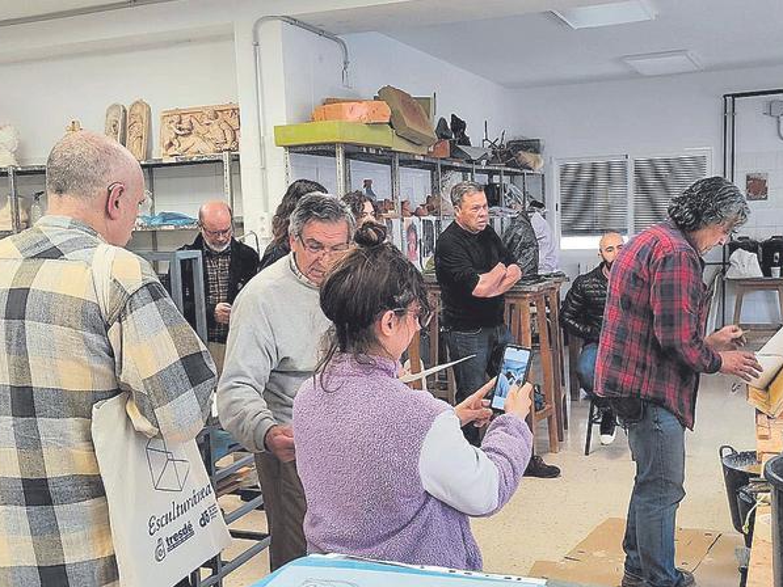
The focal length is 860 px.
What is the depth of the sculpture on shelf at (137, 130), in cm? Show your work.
Opposite edges: (140, 99), (139, 160)
Real size ≈ 40.0 cm
Size in the image = √((140 − 139)² + (160 − 99)²) = 61 px
Depth = focal length × real size / size in the image = 860 × 40.0 / 61 = 563.9 cm
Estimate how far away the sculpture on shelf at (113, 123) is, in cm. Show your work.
Opposite edges: (118, 102), (116, 141)
Real size ≈ 25.8 cm
Size in the image = √((118 − 116)² + (141 − 102)²) = 39 px
Depth = focal length × real size / size in the image = 860 × 25.8 / 39 = 568.9 cm
